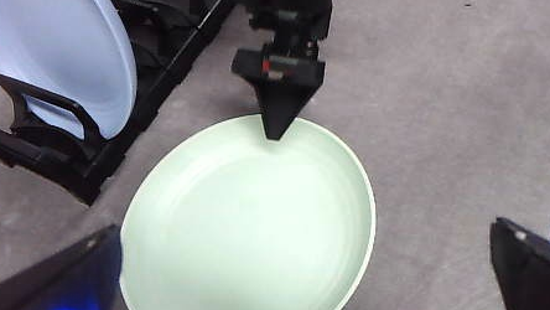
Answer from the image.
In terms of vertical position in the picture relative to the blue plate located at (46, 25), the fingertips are further down.
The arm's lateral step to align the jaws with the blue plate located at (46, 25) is 23 cm to the left.
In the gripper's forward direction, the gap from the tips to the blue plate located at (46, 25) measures 38 cm.
